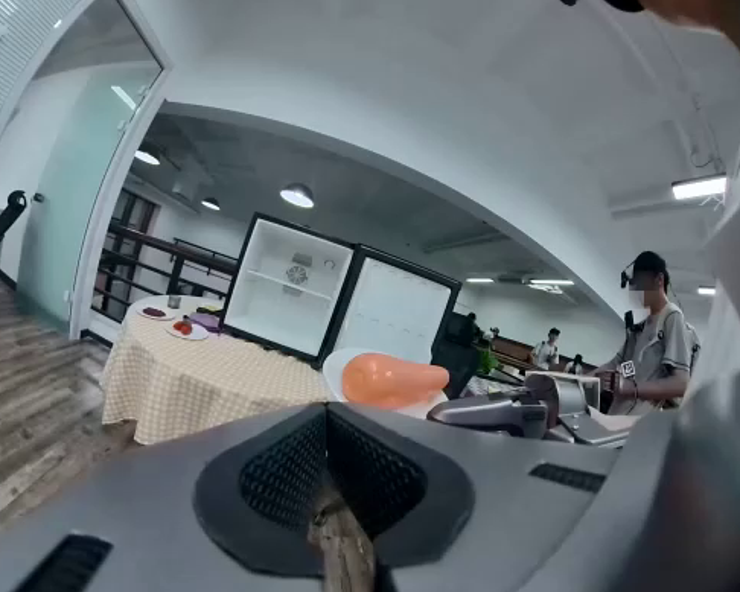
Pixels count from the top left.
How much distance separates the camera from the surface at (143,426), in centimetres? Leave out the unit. 35.5
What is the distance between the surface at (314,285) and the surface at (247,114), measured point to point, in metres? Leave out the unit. 1.539
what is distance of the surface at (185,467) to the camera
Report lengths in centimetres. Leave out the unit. 4.3
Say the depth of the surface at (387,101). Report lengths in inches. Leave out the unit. 61.2
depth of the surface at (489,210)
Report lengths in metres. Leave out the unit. 1.871
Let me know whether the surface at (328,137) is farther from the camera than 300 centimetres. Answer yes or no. No
